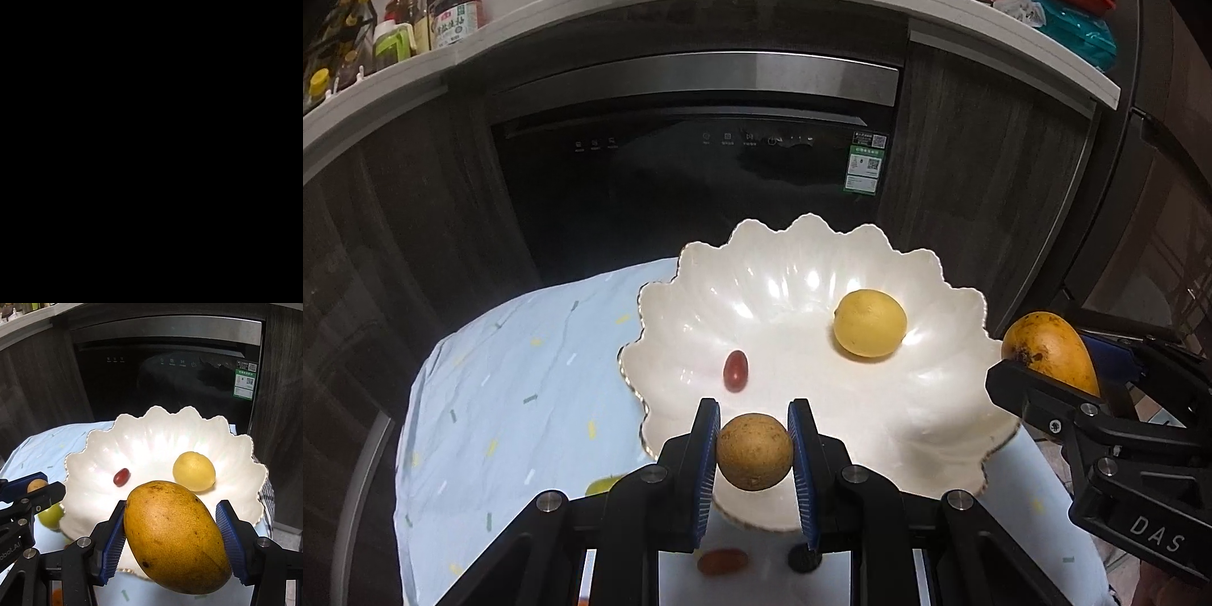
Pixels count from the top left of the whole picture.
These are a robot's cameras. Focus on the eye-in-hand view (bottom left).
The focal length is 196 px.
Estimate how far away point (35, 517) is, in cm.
27.0
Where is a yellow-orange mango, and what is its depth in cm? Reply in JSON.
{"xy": [176, 538], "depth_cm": 8.5}
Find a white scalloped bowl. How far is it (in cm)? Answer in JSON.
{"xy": [237, 440], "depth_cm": 28.9}
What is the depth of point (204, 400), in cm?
46.5
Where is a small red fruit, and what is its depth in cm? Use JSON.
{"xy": [121, 476], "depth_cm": 30.0}
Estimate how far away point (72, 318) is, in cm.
46.2
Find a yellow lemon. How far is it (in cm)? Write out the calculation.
Pixel: (193, 471)
Opposite edges: (175, 461), (215, 482)
Size in the image = √((215 − 175)² + (482 − 461)²) = 45 px
Real size ≈ 6.3 cm
Distance from the camera = focal length × real size / size in the image = 196 × 6.3 / 45 = 27.4 cm
